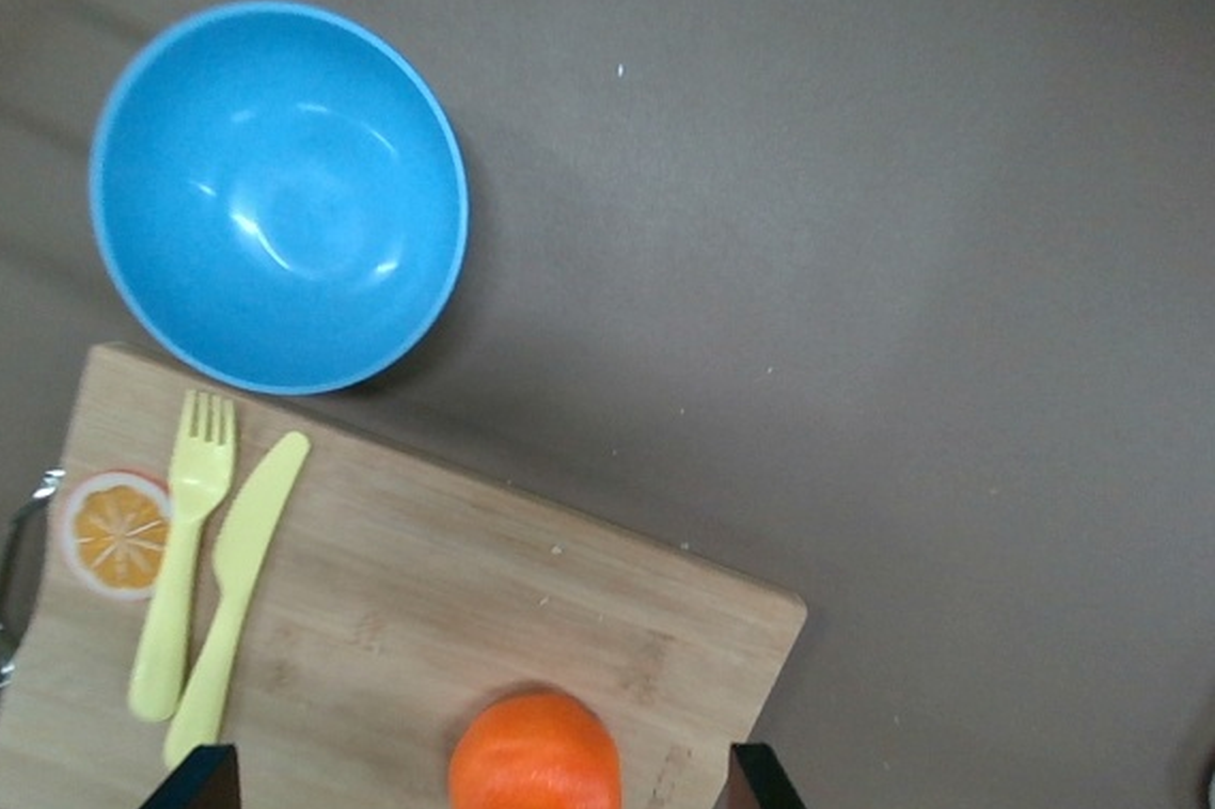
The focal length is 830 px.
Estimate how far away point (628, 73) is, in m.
0.33
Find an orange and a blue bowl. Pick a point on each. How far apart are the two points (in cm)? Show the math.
Orange: at (534, 780), depth ≈ 32.6 cm
Blue bowl: at (282, 199), depth ≈ 32.9 cm
Offset across the image ≈ 25.2 cm
Depth offset = 32.9 - 32.6 = 0.3 cm
Total distance = sqrt(offset across the image^2 + depth offset^2) = sqrt(25.2^2 + 0.3^2) = 25.2 cm
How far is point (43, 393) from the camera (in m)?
0.36
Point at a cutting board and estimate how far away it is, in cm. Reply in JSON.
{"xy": [425, 590], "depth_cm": 36.6}
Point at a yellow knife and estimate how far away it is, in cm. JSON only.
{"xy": [255, 515], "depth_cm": 35.6}
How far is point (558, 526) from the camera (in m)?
0.36
